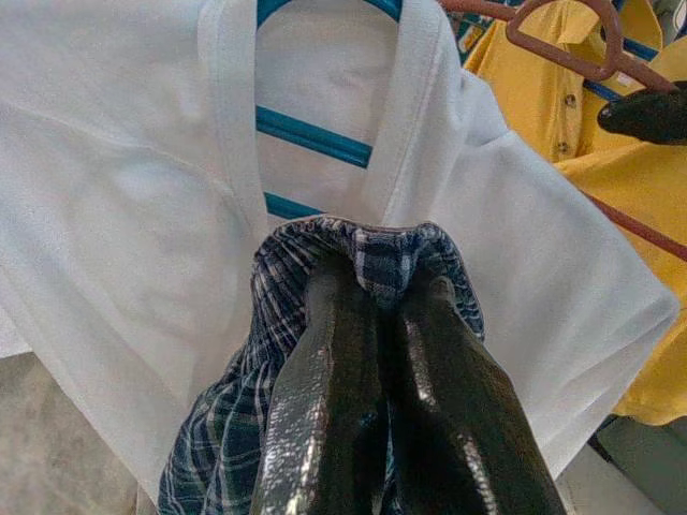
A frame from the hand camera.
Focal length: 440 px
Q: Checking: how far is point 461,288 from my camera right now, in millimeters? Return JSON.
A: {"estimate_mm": 95}
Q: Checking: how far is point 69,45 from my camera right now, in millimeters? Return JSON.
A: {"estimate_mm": 191}
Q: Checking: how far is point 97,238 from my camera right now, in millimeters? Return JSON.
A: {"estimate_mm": 255}
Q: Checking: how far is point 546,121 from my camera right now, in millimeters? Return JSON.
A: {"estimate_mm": 486}
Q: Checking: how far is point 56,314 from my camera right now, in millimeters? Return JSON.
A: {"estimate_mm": 279}
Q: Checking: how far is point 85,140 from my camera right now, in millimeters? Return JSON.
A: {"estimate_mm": 216}
